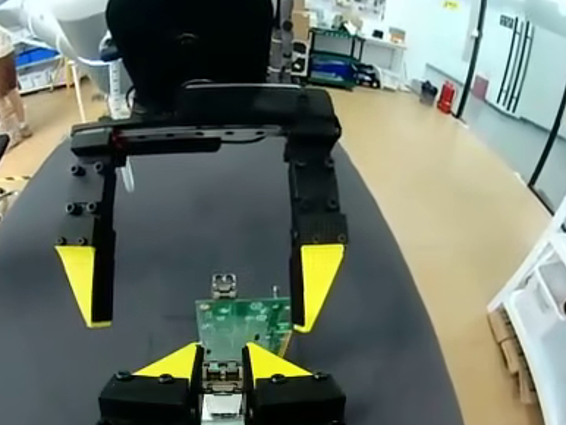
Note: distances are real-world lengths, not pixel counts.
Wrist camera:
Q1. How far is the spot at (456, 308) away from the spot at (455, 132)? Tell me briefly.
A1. Close to 2.51 metres.

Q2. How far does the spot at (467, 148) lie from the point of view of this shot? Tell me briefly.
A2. 2.77 metres from the camera.

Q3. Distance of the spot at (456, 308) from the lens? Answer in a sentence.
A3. I'd estimate 1.28 metres.

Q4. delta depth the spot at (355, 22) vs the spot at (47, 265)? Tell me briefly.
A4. Approximately 3.21 metres.

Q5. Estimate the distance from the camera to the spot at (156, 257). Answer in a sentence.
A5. That's 0.38 metres.

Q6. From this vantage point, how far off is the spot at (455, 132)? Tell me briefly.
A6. About 3.07 metres from the camera.

